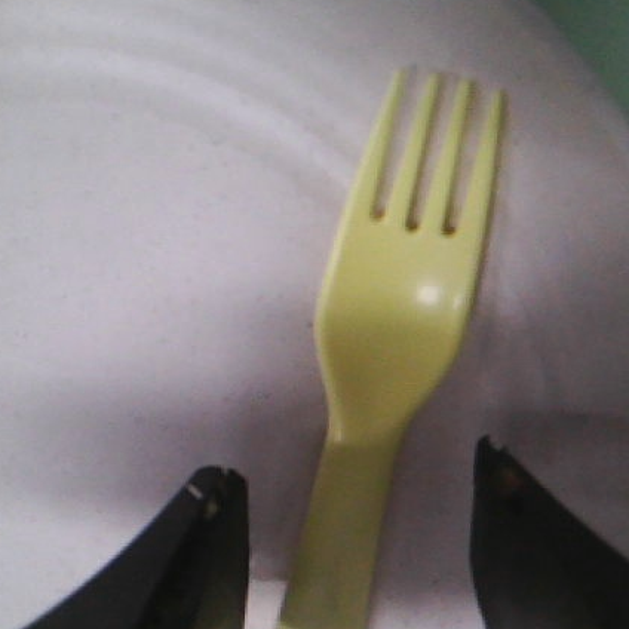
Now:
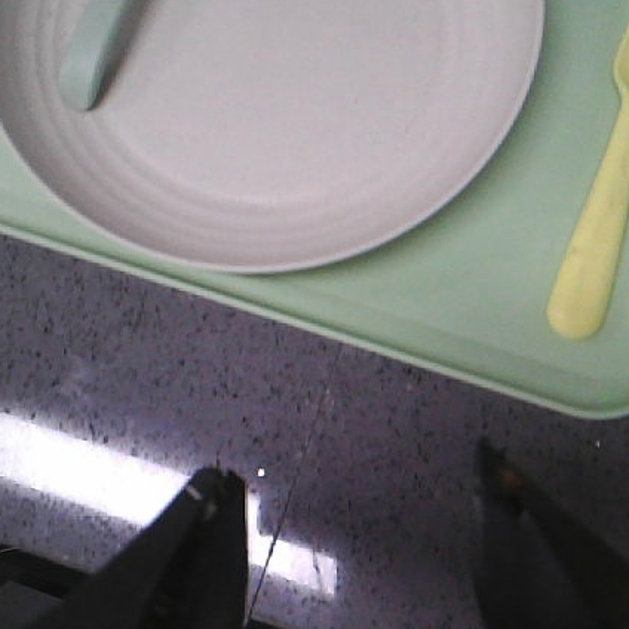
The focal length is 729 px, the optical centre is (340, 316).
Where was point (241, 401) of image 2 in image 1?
out of view
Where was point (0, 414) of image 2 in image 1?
out of view
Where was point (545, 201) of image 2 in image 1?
out of view
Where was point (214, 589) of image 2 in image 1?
on the gripper
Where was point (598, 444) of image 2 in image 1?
out of view
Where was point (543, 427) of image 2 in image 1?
out of view
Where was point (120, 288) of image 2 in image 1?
out of view
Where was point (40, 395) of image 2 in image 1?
out of view
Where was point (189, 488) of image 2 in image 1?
on the gripper
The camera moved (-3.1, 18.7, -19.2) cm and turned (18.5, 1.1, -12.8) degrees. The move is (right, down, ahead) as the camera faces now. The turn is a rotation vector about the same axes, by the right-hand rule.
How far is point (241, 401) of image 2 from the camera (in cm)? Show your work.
Match in image 1: out of view, so can't triangulate
Estimated depth ~ 29.6 cm
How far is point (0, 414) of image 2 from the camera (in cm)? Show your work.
Match in image 1: out of view, so can't triangulate
Estimated depth ~ 29.8 cm
